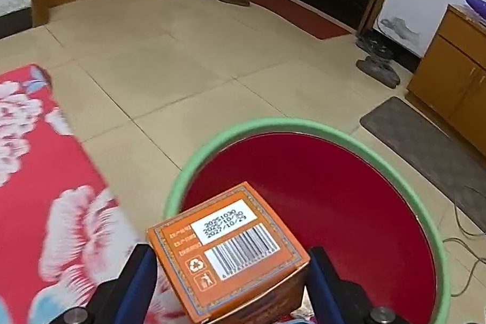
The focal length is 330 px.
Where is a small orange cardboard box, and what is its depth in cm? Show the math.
Position in the image: (231, 258)
Edges: (177, 294), (292, 234)
Apparent size = sqrt((292 - 177)**2 + (294 - 234)**2) = 130 px
Physical size ~ 4.4 cm
Depth = focal length * physical size / apparent size = 330 * 4.4 / 130 = 11.2 cm
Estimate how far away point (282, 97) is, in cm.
134.2
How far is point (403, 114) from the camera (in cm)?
147.7
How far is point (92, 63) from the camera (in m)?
1.254
